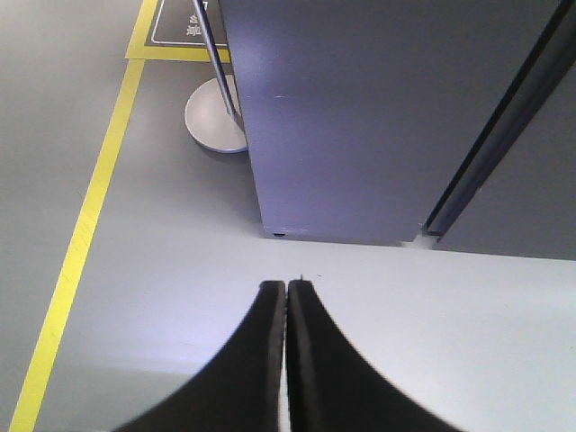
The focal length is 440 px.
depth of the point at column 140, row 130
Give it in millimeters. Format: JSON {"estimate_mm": 1300}
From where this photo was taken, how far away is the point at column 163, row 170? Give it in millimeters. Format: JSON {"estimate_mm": 1265}
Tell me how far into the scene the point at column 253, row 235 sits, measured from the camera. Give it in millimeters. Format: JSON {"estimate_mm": 1162}
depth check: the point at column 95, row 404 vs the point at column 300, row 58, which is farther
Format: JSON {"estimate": "point at column 95, row 404"}
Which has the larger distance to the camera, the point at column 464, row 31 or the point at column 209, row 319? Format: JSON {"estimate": "point at column 209, row 319"}
